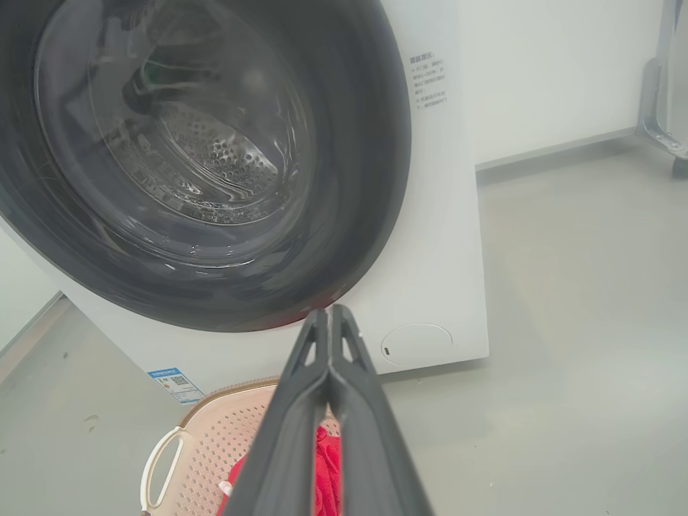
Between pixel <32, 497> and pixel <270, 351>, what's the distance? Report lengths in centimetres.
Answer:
58.0 cm.
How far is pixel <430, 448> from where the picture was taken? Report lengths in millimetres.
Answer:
517 mm.
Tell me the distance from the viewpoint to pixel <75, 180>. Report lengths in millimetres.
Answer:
396 mm.
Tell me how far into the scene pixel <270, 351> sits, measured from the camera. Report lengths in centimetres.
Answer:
53.4 cm.
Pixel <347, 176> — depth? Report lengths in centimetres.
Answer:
36.7 cm.
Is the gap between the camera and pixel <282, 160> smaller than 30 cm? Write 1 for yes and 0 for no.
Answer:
0
